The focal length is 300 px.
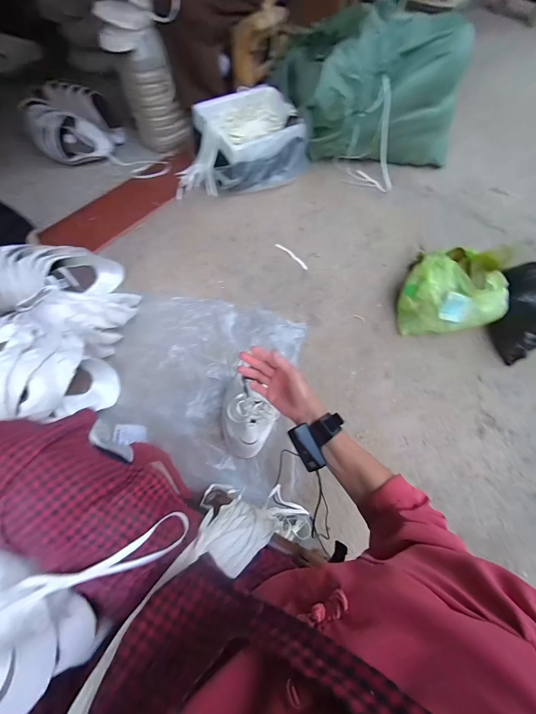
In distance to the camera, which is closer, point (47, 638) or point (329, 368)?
point (47, 638)

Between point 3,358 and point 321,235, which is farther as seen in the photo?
point 321,235

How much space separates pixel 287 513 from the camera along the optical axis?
2.230 ft

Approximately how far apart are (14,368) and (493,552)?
1111 millimetres

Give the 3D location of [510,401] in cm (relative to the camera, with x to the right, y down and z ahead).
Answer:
(72.3, 13.2, 87.9)

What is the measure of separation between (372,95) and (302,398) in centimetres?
113.3

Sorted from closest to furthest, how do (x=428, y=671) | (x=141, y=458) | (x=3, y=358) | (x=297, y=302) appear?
(x=428, y=671)
(x=3, y=358)
(x=141, y=458)
(x=297, y=302)

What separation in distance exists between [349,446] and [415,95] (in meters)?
1.336

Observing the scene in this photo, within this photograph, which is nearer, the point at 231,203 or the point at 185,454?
the point at 185,454

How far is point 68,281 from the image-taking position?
2.726 feet

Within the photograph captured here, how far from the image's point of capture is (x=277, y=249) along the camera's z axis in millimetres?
1045

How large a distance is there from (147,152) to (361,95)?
81.5cm

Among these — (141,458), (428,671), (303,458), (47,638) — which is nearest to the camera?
(428,671)

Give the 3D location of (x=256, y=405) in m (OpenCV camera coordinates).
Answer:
(-0.028, 0.120, 0.730)

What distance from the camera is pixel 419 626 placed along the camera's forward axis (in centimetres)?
19.5

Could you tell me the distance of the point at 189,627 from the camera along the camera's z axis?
254mm

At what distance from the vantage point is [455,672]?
177 mm

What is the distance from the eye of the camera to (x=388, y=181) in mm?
1198

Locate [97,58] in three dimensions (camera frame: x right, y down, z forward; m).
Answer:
(-0.854, -1.500, 1.484)

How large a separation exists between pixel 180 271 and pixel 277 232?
37.8cm

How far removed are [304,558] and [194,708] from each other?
1.100ft

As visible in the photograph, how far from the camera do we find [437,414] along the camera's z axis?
85.2cm

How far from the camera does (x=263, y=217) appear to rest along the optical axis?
107.6 cm
